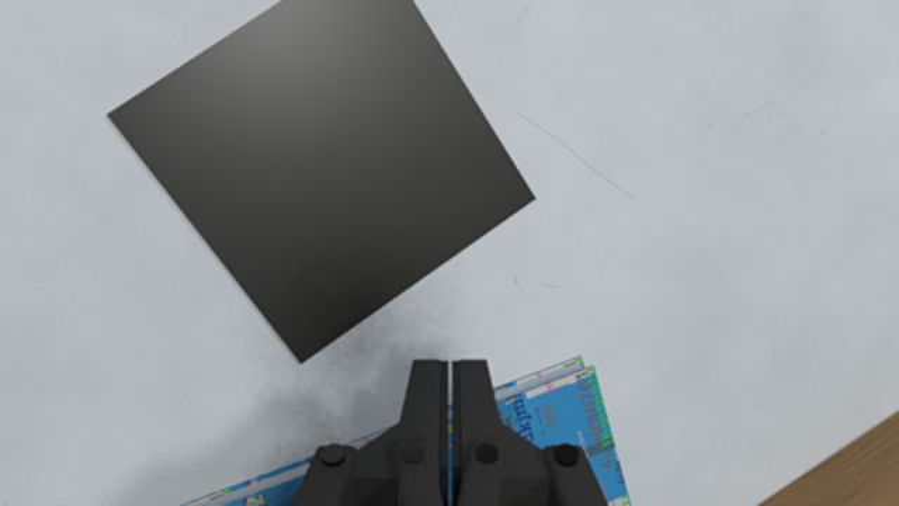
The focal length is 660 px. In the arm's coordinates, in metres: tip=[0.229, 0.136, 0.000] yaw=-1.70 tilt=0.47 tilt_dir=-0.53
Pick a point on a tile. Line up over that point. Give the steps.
Tile: pixel (326, 159)
Going straight down, the gripper lands at: (410, 321)
Error right in the image ≈ -0.026 m
Error up in the image ≈ 0.053 m
Image right, in the arm's axes = (cos(yaw), sin(yaw)) = (cos(-1.70), sin(-1.70)) = (-0.129, -0.992)
Image up, in the arm's axes = (-sin(yaw), cos(yaw)) = (0.992, -0.129)
Move = error right × image right + error up × image up = -0.026 × (-0.129, -0.992) + 0.053 × (0.992, -0.129) = (0.056, 0.019) m
Target = tip + move = (0.229, 0.136) + (0.056, 0.019) = (0.285, 0.155) m
Distance to move = √(0.056² + 0.019²) = 0.059 m
Already lined up (within 0.02 m)? 0.059 ≥ 0.02, so no
